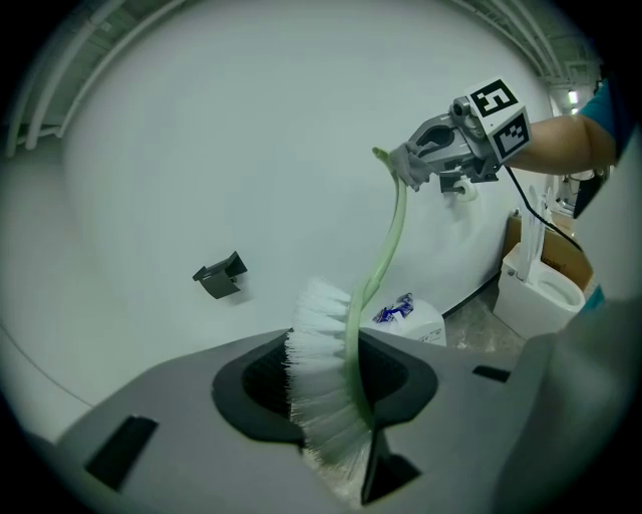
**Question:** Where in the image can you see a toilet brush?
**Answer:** [324, 371]

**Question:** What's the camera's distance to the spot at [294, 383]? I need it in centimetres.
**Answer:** approx. 7.7 centimetres

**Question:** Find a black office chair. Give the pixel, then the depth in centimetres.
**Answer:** This image doesn't seem to have a black office chair in it.

